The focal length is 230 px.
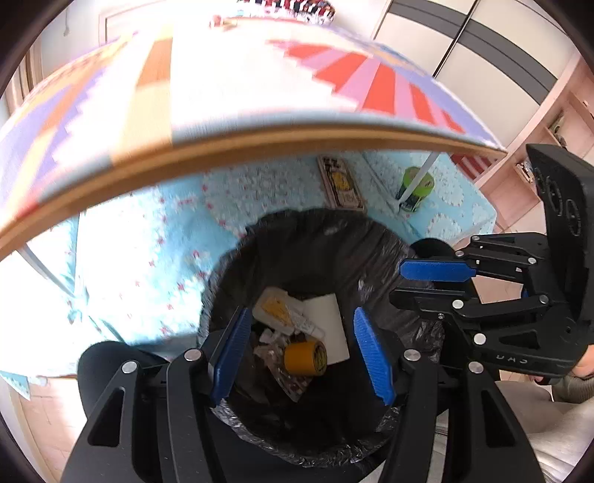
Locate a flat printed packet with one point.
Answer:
(342, 184)

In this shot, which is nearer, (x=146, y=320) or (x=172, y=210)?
(x=146, y=320)

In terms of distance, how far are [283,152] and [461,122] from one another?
0.264 m

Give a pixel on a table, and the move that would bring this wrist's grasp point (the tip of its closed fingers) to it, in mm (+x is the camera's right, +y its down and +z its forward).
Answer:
(260, 149), offset (-18, -79, -42)

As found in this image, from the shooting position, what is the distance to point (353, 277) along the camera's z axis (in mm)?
281

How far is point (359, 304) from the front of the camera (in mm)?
287

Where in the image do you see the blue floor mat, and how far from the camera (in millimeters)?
(149, 242), 300 millimeters

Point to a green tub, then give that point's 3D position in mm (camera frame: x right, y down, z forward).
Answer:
(419, 191), at (249, -135, 430)

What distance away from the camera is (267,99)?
0.097 meters

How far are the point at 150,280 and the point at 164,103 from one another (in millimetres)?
280

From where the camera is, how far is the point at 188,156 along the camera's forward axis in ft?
0.243

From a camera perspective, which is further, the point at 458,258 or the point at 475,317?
the point at 458,258

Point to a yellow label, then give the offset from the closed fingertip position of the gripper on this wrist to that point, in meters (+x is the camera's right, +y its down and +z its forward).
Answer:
[277, 310], offset (-0.035, 0.041, 0.170)

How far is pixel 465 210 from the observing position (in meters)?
0.584

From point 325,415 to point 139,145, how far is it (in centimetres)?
29.2

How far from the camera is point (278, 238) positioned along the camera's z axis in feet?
0.644

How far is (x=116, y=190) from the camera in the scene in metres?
0.066

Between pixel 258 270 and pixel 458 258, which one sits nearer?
pixel 458 258

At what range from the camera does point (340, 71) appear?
0.497 ft

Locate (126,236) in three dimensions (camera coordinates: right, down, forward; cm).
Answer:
(-29.3, -2.9, 29.3)

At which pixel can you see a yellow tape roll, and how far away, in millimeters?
[304, 357], 259 millimeters

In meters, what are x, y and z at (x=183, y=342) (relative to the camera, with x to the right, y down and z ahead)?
(-0.172, 0.126, 0.279)
